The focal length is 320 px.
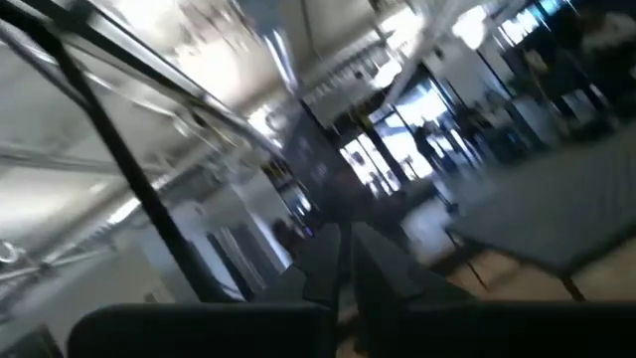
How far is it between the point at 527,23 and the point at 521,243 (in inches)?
163.39

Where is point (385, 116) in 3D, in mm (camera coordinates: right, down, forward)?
(808, -744, 3746)

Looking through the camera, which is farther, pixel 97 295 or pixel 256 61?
pixel 97 295

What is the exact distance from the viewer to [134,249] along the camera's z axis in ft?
12.698

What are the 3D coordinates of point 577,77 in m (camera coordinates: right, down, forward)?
(2.703, -1.070, 3.287)

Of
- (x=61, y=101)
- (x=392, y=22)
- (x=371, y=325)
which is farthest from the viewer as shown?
(x=392, y=22)

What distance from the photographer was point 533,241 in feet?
1.105

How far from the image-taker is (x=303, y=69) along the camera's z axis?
3.714 m

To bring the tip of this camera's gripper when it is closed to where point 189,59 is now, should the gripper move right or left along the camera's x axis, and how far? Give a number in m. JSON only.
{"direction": "left", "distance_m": 0.968}

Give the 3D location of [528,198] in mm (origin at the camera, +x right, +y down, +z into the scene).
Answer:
(302, 25, 454)

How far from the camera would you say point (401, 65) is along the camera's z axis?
150.22 inches

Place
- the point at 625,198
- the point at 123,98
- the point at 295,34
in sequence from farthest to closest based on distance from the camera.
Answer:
1. the point at 295,34
2. the point at 123,98
3. the point at 625,198

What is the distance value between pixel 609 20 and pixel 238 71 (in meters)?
3.566

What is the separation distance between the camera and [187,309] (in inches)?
1.37

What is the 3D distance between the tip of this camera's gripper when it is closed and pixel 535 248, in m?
0.303

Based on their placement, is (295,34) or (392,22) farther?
(392,22)

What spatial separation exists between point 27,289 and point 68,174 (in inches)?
70.33

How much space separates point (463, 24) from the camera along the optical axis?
12.525ft

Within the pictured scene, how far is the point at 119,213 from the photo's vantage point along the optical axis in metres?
3.484

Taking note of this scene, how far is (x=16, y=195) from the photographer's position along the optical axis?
2620 mm

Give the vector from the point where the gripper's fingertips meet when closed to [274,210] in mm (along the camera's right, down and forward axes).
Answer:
(-538, 361, 4077)

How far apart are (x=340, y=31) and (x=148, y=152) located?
7.740 ft

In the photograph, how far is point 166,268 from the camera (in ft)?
12.563

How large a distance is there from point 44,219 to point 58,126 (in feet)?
3.891

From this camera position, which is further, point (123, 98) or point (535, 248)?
point (123, 98)

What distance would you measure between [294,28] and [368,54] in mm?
1118

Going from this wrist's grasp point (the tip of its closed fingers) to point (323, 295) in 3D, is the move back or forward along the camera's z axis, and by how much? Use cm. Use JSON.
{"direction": "back", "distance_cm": 4.9}
